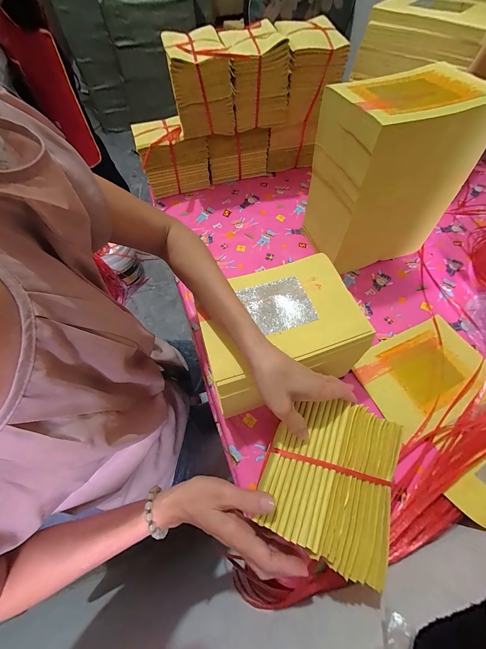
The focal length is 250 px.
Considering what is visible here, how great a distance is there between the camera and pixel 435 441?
0.399 meters

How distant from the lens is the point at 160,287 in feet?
4.790

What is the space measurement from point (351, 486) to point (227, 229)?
576 mm

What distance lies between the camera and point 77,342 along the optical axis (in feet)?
0.720

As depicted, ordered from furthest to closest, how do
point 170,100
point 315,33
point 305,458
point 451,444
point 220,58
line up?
point 170,100
point 315,33
point 220,58
point 451,444
point 305,458

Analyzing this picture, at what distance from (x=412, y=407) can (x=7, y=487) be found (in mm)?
518

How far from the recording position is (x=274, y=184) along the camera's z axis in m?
0.712

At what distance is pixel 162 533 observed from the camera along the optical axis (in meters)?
0.295

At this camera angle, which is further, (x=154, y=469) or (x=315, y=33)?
(x=315, y=33)

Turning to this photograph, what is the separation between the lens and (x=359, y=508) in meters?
0.268

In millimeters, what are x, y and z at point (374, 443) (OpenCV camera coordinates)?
(159, 144, 300)

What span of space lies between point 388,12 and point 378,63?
0.092 metres

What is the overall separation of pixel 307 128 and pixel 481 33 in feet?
1.074

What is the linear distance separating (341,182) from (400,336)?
30.6 centimetres

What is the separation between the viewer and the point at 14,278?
0.579 feet

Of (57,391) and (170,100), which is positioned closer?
(57,391)

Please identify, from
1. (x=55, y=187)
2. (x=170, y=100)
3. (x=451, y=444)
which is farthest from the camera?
(x=170, y=100)

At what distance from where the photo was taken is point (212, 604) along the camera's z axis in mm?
413

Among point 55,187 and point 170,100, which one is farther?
point 170,100

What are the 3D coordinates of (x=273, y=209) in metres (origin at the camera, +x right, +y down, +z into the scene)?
(0.082, -0.305, 0.663)

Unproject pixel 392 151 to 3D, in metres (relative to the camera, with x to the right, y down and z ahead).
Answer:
(0.220, -0.254, 0.366)

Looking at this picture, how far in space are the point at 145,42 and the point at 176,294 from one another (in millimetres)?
1512

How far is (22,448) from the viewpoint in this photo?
0.176m
